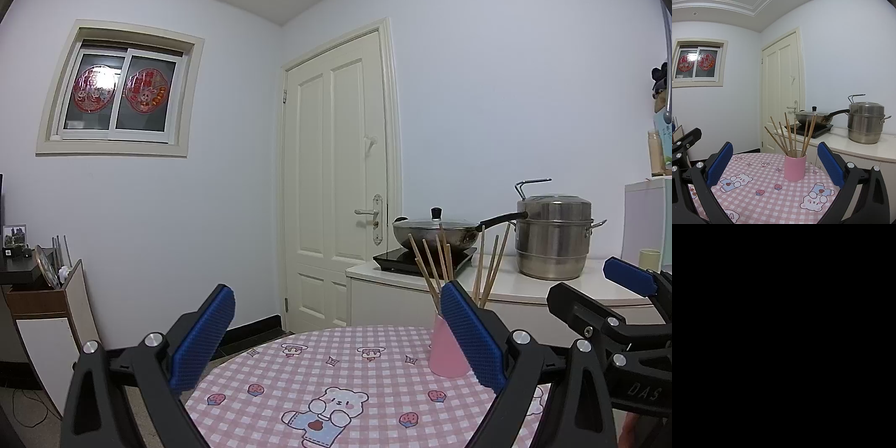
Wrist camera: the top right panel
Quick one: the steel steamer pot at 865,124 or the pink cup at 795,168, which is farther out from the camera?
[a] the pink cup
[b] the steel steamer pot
b

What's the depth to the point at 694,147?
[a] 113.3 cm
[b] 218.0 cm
a

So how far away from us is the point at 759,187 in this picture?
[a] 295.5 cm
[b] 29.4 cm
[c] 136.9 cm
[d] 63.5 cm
b

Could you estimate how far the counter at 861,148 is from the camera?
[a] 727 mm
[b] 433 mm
b

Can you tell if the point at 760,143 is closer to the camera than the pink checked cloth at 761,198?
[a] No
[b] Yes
a

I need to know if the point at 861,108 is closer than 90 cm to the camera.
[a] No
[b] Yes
b

